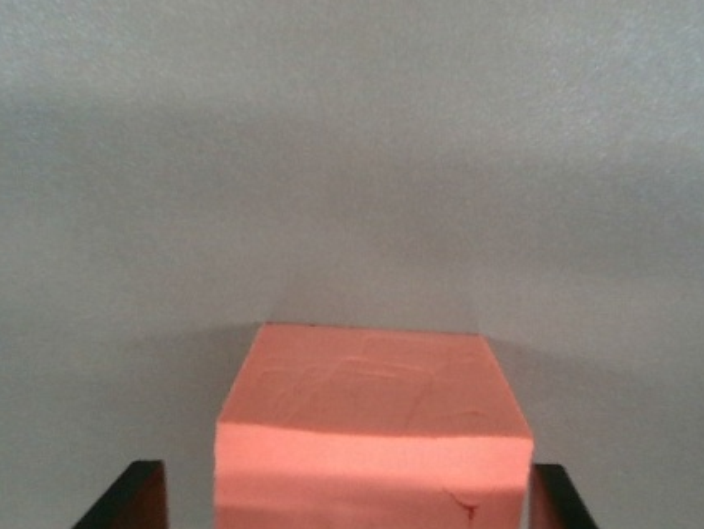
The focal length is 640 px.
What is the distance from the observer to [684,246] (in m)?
0.17

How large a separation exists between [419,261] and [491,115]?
0.136 feet

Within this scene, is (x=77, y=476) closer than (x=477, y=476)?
No

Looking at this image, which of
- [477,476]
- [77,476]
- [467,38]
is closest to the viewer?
[477,476]

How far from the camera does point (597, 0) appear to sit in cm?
15.3

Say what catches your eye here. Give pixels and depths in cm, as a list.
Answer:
- orange block [373, 493]: 12.3 cm

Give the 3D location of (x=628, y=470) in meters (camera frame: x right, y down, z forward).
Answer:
(0.080, 0.059, 0.181)

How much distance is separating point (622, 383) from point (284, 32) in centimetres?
13.0

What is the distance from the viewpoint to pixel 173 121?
163mm

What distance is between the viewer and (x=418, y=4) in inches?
6.09

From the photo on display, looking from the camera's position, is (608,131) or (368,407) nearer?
(368,407)

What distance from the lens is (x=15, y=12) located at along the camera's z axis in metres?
0.16

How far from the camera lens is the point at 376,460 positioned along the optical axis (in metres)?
0.12

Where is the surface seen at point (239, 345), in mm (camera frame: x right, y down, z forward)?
(-30, 22, 176)

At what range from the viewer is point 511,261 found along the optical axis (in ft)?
0.55

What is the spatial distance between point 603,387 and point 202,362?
0.365 ft

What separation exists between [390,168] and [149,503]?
0.10m

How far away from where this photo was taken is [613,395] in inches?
6.94
